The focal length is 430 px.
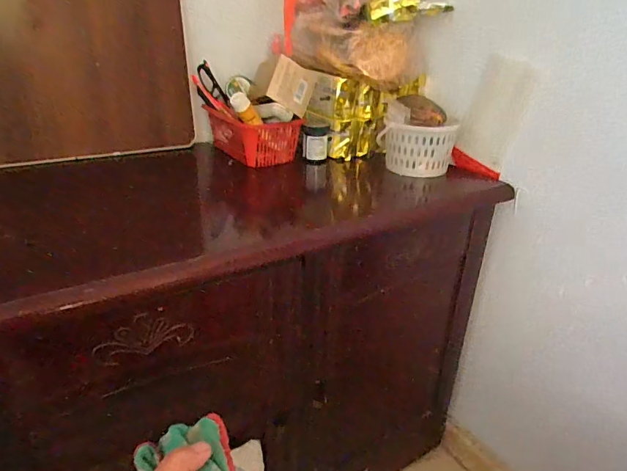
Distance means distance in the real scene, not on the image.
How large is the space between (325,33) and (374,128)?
0.683ft

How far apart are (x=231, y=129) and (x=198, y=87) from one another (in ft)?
0.364

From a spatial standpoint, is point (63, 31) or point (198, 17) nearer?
point (63, 31)

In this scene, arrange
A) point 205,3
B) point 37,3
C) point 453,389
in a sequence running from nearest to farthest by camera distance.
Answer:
point 37,3, point 205,3, point 453,389

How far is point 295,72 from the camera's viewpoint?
0.745 meters

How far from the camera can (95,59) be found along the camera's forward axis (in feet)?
2.599

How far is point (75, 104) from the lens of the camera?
852 mm

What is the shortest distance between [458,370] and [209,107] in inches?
30.37

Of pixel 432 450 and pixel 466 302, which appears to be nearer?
pixel 466 302

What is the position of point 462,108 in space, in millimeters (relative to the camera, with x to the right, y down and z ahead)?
(285, -243, 829)

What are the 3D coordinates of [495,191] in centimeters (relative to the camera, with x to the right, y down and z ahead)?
(32.1, -7.8, 76.5)

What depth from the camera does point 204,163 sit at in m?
0.942

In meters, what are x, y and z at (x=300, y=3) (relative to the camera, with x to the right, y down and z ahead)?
(-0.025, -0.448, 0.837)

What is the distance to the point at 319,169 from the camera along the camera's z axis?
0.879 meters

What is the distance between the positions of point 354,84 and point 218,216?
414mm

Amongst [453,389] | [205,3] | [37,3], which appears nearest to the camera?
[37,3]

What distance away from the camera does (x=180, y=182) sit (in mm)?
942

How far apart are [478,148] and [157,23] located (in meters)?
0.642

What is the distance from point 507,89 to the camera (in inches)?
30.07

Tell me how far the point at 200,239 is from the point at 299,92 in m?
0.417

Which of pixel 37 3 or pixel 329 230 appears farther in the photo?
pixel 329 230

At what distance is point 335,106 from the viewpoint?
0.834 m

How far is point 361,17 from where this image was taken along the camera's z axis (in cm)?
76.8
